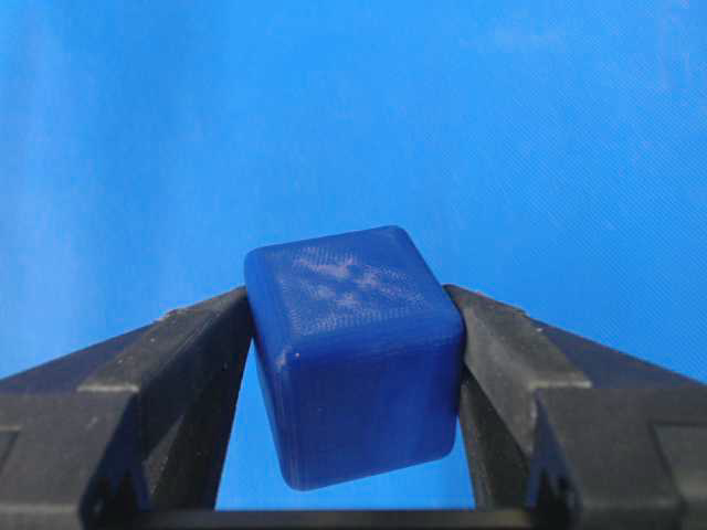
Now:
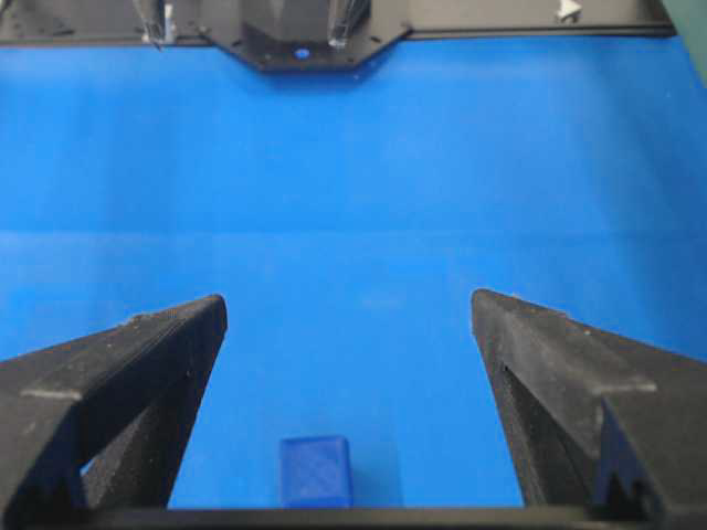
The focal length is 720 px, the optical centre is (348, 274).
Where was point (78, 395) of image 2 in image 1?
on the gripper
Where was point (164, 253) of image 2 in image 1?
out of view
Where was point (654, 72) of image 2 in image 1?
out of view
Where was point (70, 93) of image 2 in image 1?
out of view
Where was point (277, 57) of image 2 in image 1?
out of view
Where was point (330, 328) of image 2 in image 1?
[442, 87]
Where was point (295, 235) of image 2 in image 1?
out of view
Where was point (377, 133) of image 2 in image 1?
out of view
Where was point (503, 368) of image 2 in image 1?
on the gripper
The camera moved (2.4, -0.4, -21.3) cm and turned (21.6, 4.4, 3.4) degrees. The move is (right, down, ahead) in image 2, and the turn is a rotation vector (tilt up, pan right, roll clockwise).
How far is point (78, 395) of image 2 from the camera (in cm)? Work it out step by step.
In image 1: it moves with the camera, so can't triangulate
Estimated depth ≈ 9.2 cm
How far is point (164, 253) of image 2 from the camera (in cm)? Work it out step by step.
In image 1: out of view, so can't triangulate
Estimated depth ≈ 51.6 cm
